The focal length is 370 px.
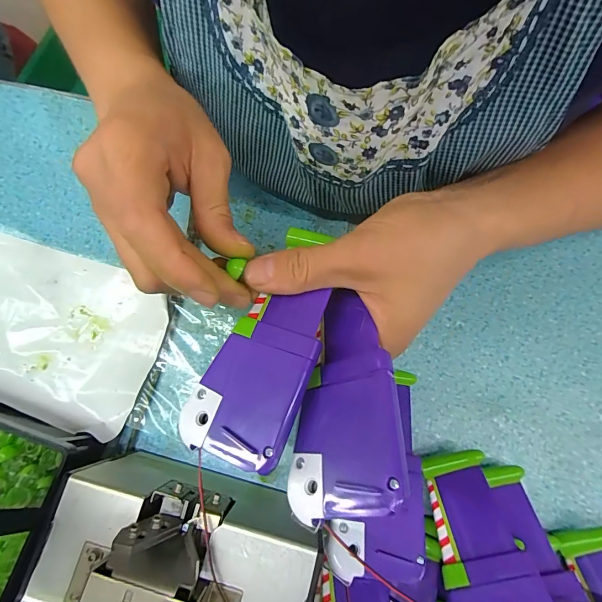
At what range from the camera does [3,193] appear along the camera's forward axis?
0.300 m

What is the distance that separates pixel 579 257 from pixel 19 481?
397mm

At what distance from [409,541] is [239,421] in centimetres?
12.4

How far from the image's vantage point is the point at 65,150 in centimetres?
30.9

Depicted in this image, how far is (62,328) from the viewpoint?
10.71 inches

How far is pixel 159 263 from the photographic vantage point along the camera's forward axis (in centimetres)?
14.3

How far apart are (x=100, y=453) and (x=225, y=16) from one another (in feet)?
0.844

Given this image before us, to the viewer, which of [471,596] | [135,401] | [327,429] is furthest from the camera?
[135,401]

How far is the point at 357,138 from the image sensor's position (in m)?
0.163

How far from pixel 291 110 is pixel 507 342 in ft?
0.698

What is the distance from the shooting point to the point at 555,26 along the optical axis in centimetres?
14.5

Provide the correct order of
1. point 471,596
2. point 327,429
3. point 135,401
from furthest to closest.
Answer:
point 135,401, point 471,596, point 327,429

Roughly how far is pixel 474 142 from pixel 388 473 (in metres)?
0.173

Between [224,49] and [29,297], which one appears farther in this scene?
[29,297]

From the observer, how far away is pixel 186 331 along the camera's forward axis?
0.883 feet

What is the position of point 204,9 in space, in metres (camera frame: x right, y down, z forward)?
(-0.048, -0.145, 0.185)

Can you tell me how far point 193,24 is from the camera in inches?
7.71

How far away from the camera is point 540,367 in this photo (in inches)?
10.20

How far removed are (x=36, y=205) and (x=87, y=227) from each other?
0.160 feet

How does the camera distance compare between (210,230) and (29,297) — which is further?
(29,297)

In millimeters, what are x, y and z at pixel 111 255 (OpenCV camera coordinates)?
(-145, -35, 283)

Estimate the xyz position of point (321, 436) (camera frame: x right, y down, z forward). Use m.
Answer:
(0.009, 0.059, 0.163)

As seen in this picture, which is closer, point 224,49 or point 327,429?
point 327,429
